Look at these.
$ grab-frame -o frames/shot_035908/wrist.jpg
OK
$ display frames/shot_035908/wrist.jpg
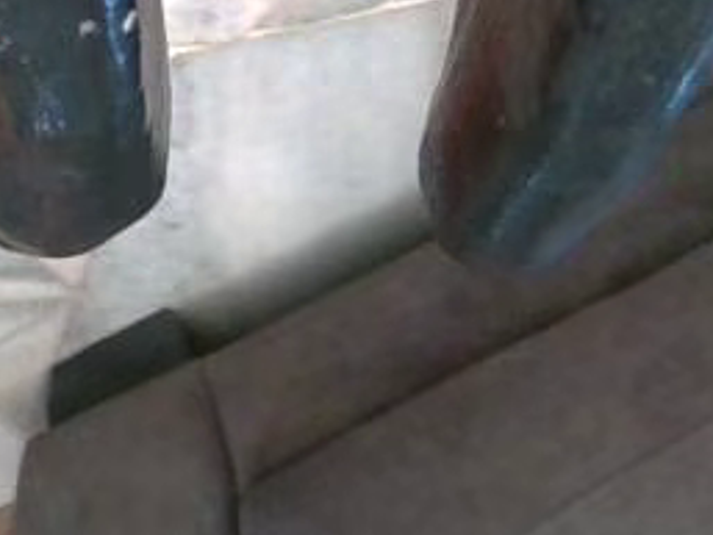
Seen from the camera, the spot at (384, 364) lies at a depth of 0.814 m.
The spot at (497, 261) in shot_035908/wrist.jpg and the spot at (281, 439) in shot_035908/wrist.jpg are 0.727 m apart.
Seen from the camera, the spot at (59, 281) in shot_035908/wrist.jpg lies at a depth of 0.890 m.
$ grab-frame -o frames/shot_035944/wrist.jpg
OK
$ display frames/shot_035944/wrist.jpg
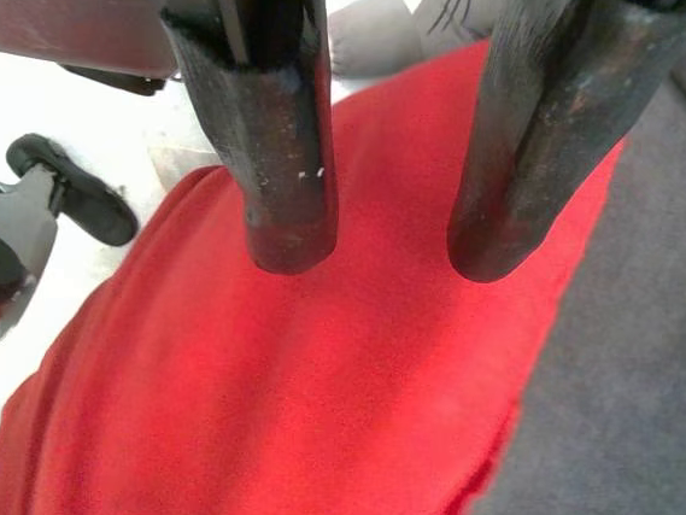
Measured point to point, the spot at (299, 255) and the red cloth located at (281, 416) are 0.048 m apart.
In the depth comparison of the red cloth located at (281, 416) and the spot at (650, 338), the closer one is the red cloth located at (281, 416).
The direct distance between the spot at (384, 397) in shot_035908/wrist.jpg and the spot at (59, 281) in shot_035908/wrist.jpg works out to 0.292 m.
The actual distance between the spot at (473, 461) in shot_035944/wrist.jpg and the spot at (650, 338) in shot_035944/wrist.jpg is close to 0.328 m.
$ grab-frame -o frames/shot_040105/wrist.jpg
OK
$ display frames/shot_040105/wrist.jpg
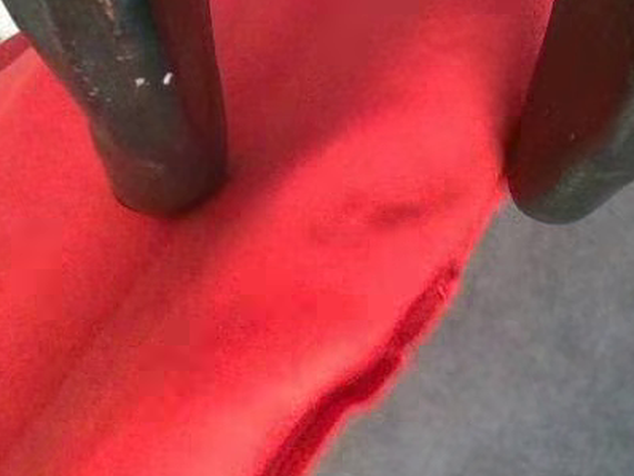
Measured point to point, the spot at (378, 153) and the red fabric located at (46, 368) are 0.057 m apart.
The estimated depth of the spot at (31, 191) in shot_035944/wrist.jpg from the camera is 0.560 m.
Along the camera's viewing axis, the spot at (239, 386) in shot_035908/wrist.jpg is 0.848 m out.
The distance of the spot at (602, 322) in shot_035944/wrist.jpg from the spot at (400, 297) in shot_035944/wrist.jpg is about 0.299 m.
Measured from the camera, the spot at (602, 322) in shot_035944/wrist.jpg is 0.349 m away.
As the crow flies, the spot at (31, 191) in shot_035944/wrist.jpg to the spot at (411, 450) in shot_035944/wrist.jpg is 0.605 m.
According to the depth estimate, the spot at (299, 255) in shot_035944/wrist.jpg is 0.089 m from the camera.
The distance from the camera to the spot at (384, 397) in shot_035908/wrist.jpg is 0.799 m.
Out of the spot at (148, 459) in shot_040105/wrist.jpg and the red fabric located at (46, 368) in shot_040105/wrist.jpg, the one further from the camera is the red fabric located at (46, 368) in shot_040105/wrist.jpg.
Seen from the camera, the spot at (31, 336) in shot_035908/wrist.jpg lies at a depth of 0.923 m.
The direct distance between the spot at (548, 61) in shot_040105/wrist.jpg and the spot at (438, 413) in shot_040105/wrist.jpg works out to 0.354 m.
